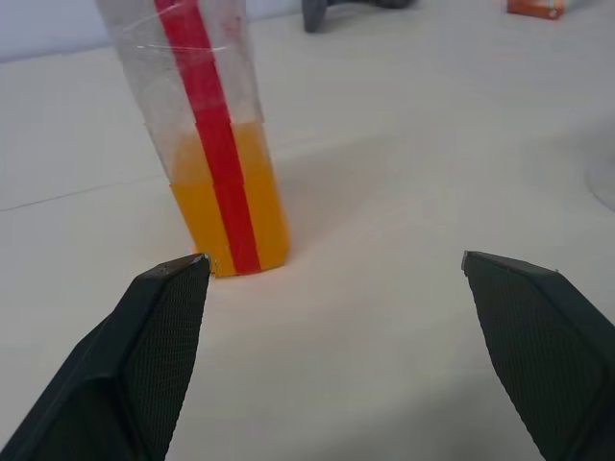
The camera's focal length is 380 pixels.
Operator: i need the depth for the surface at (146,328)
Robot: Maybe 6.4 centimeters.
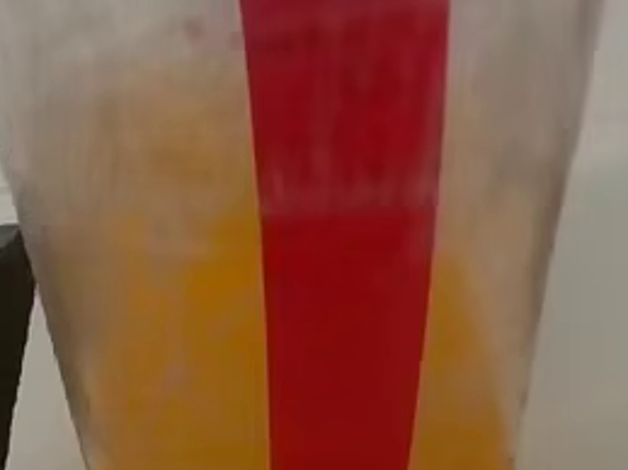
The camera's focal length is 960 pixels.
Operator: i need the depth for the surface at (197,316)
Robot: Maybe 7.6 centimeters.
